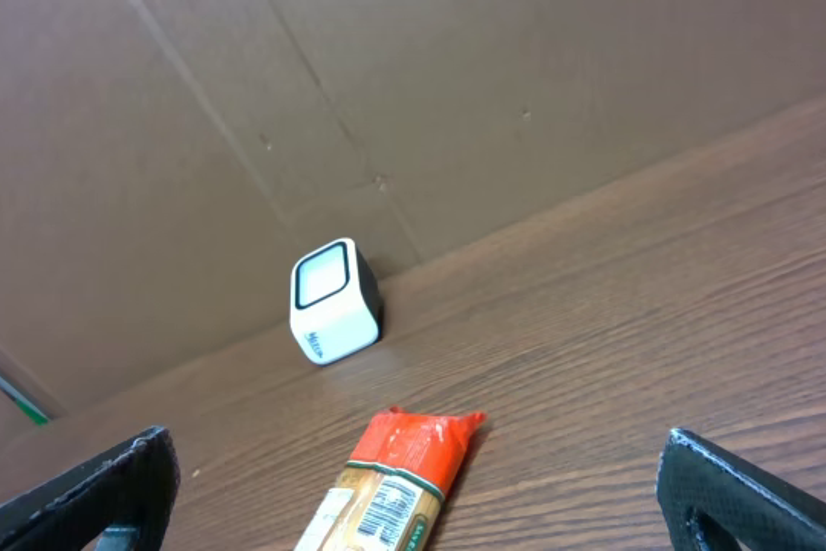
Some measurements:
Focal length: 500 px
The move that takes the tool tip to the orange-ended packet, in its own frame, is 2.2 cm left, 17.8 cm down and 14.0 cm forward.
